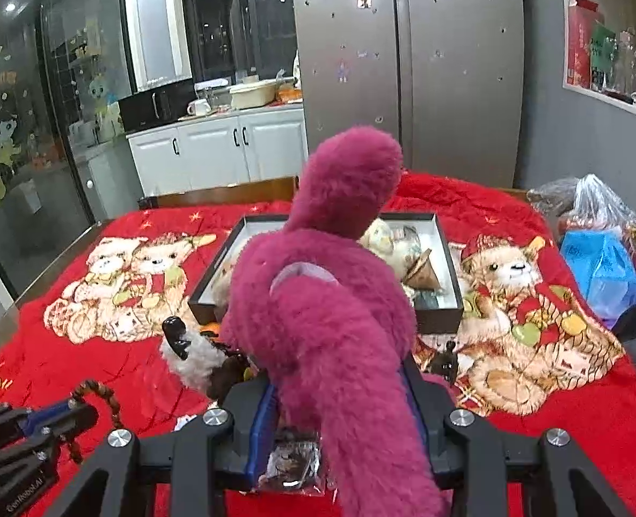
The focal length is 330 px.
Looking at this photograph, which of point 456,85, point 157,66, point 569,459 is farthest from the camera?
point 157,66

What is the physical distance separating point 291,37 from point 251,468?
2261mm

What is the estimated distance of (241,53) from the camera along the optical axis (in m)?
1.907

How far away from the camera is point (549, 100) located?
2.849 feet

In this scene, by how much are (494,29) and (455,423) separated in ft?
4.424

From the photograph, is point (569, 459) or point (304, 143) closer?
point (569, 459)

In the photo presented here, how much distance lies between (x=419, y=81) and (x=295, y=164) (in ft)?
2.971

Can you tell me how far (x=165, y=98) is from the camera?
1.680m

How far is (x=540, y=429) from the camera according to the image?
215mm

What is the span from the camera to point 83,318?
1.339 feet

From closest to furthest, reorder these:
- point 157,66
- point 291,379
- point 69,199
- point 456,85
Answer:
point 291,379 < point 456,85 < point 69,199 < point 157,66

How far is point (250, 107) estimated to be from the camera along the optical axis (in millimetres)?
1722

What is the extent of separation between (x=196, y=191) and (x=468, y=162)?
1.039 metres

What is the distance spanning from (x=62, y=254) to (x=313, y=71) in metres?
1.058

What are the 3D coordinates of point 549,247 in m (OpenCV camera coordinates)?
(0.344, -0.018, 0.406)

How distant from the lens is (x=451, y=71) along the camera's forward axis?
3.343 feet

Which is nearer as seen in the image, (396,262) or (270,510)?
(270,510)

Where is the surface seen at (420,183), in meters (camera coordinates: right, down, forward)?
(0.188, -0.139, 0.579)

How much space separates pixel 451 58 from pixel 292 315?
4.200 feet

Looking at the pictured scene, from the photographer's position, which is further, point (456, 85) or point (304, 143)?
point (304, 143)

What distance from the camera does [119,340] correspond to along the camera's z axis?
1.216ft

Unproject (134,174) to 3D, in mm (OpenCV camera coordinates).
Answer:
(-1376, -630, 2139)

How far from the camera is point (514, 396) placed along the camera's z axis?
25.0cm
